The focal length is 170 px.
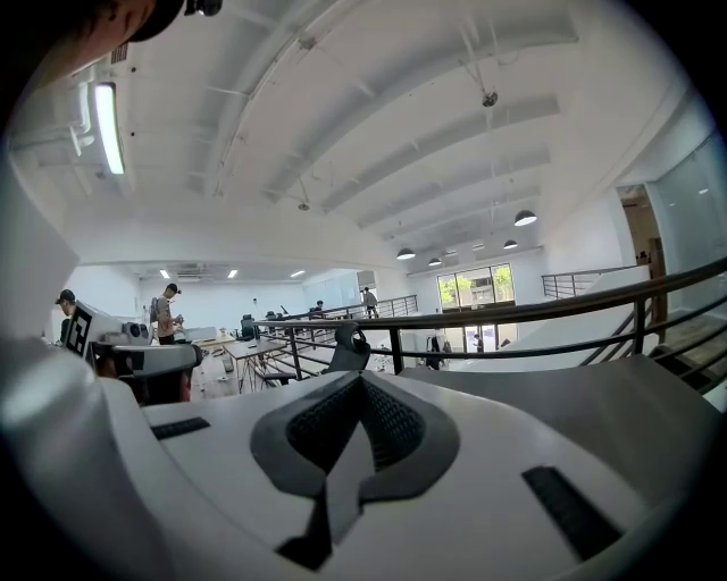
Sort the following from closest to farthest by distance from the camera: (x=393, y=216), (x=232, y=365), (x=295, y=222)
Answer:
(x=232, y=365) → (x=295, y=222) → (x=393, y=216)

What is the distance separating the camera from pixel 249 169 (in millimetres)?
2415

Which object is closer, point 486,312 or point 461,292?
point 486,312

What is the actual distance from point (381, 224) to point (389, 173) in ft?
8.102

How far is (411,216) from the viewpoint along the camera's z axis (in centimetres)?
534.5

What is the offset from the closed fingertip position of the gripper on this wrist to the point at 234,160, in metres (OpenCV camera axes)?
(-1.953, -2.023, 1.764)

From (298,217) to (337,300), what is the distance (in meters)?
3.116

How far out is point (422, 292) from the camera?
23.530ft

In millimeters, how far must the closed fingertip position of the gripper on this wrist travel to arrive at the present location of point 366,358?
852

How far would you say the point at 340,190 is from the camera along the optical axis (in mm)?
3860

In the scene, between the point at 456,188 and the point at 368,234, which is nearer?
the point at 456,188

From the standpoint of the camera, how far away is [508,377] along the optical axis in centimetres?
58.3

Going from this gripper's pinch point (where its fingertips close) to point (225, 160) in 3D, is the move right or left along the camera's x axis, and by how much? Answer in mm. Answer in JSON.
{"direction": "left", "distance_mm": 2040}

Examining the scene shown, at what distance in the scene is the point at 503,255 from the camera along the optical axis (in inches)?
217.50

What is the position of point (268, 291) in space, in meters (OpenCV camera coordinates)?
(-3.996, 0.043, 6.695)

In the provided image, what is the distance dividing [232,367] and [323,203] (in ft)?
15.008

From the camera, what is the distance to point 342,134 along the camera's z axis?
202.6cm

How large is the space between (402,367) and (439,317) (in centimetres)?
44.8

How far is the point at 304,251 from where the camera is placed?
411.3cm

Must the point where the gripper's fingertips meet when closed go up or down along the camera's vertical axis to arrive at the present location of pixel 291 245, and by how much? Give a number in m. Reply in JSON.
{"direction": "up", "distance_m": 1.106}

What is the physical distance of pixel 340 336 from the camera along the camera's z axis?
118.1cm

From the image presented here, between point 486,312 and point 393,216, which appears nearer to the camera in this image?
point 486,312

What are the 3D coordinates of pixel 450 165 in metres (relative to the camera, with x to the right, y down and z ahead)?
(1.946, -2.816, 3.129)

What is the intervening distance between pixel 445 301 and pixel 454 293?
1.706ft

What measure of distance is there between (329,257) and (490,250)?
238.12 inches

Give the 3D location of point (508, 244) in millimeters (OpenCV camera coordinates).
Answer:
(5271, -1664, 5088)

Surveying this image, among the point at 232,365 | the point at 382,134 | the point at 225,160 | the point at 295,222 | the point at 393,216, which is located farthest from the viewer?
the point at 393,216
